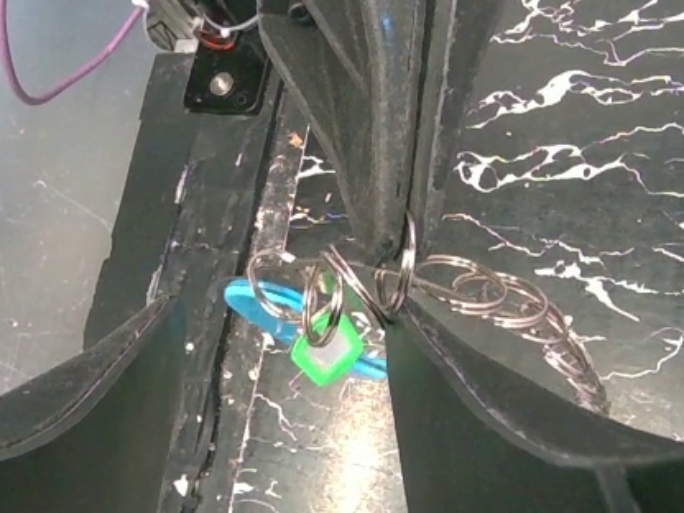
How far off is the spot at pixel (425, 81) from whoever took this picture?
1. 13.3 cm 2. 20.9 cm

1.

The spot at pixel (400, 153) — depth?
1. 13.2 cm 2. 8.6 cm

1.

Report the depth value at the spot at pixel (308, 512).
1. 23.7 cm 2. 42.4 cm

2.

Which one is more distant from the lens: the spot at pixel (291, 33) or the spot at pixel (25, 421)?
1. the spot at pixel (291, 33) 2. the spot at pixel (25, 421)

1.

